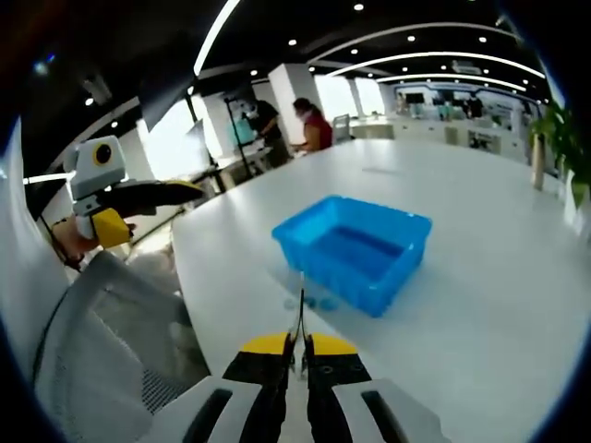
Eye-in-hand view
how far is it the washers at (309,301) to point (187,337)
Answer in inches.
roughly 6.8 in
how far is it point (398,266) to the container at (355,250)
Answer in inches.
roughly 4.3 in
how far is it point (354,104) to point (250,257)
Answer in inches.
roughly 226.7 in
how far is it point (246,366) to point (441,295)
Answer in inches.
roughly 7.9 in
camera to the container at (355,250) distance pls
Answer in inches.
It's roughly 10.2 in from the lens.
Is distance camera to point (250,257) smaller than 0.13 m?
No
